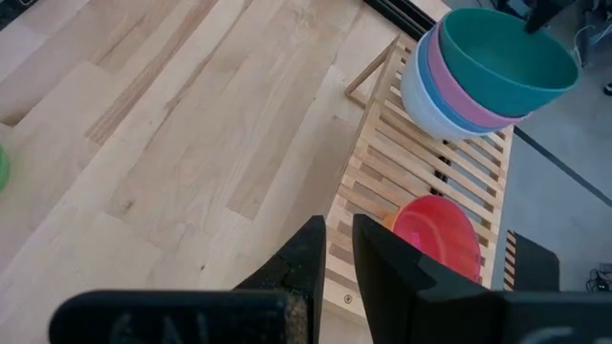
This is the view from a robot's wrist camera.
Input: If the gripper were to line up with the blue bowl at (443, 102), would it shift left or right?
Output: From what I can see, right.
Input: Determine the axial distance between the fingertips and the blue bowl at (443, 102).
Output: 0.251 m more.
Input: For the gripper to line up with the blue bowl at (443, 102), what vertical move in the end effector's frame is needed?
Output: Roughly 0.009 m up.
